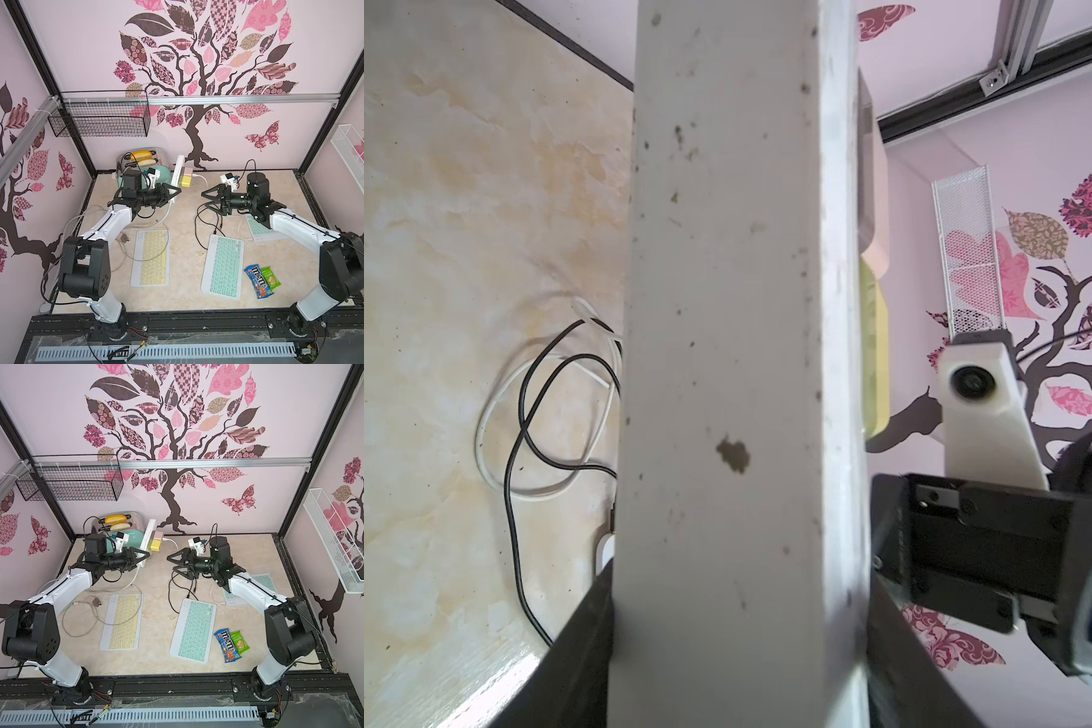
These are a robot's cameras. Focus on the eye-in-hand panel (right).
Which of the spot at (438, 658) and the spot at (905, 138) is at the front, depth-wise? The spot at (438, 658).
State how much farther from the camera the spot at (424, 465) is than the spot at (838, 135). 6.5 in.
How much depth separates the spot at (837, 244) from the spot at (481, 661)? 7.1 in.
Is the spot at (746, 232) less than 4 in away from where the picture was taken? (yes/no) Yes.
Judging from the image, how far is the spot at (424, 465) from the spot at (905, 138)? 31.1 in.
